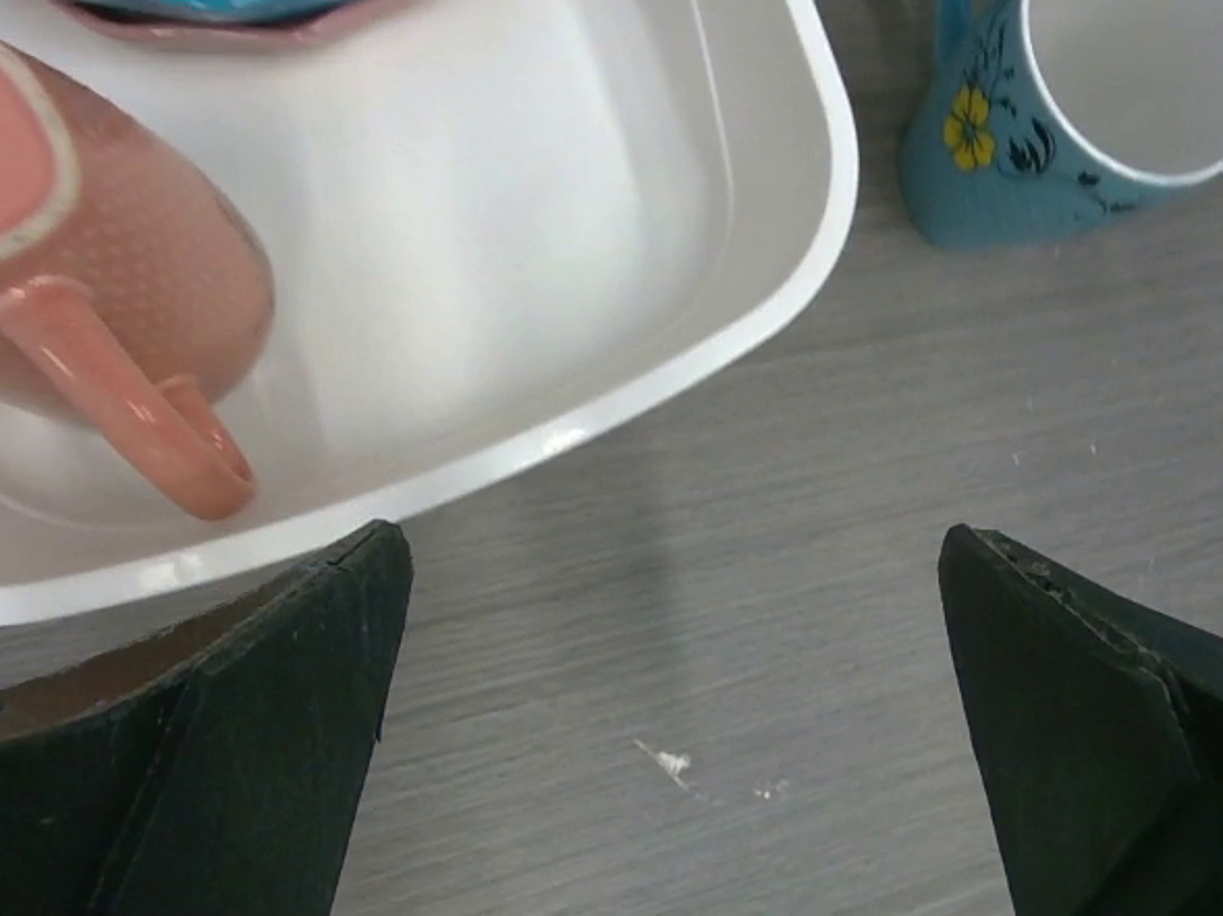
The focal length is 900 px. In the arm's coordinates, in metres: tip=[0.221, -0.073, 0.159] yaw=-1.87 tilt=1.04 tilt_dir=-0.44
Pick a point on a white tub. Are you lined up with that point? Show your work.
White tub: pixel (819, 177)
Where the gripper would land if it went straight down: (584, 551)
Offset right in the image: about 0.053 m
Offset up in the image: about 0.100 m
Image right, in the arm's axes = (cos(yaw), sin(yaw)) = (cos(-1.87), sin(-1.87)) = (-0.295, -0.956)
Image up, in the arm's axes = (-sin(yaw), cos(yaw)) = (0.956, -0.295)
Move = offset right * image right + offset up * image up = 0.053 * (-0.295, -0.956) + 0.100 * (0.956, -0.295) = (0.080, -0.080) m
New position = tip + move = (0.221, -0.073) + (0.080, -0.080) = (0.301, -0.153) m
Length of the move = sqrt(0.080^2 + (-0.080)^2) = 0.113 m
Lined up (within 0.02 m)? 0.113 >= 0.02, so no
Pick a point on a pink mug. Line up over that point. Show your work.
Pink mug: pixel (75, 239)
Where the gripper would land if it went straight down: (584, 551)
Offset right in the image: about -0.115 m
Offset up in the image: about 0.059 m
Image right, in the arm's axes = (cos(yaw), sin(yaw)) = (cos(-1.87), sin(-1.87)) = (-0.295, -0.956)
Image up, in the arm's axes = (-sin(yaw), cos(yaw)) = (0.956, -0.295)
Move = offset right * image right + offset up * image up = -0.115 * (-0.295, -0.956) + 0.059 * (0.956, -0.295) = (0.090, 0.093) m
New position = tip + move = (0.221, -0.073) + (0.090, 0.093) = (0.311, 0.020) m
Length of the move = sqrt(0.090^2 + 0.093^2) = 0.129 m
Already lined up (within 0.02 m)? 0.129 >= 0.02, so no
